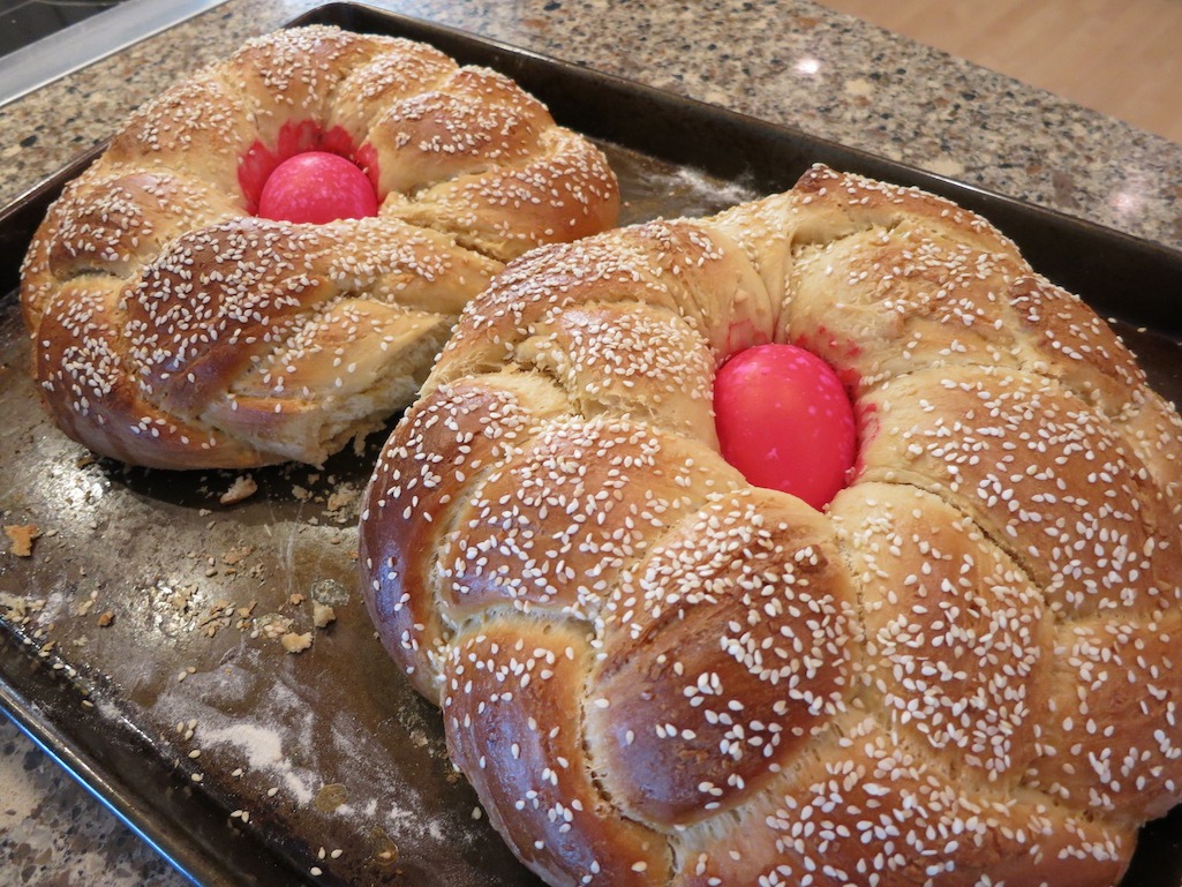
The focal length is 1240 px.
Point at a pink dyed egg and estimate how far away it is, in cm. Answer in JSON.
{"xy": [787, 421], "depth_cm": 37.4}
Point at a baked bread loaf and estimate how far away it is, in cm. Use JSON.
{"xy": [272, 291], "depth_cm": 42.5}
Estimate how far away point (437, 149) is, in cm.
46.4
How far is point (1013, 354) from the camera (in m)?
0.379
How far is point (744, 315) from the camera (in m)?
0.404
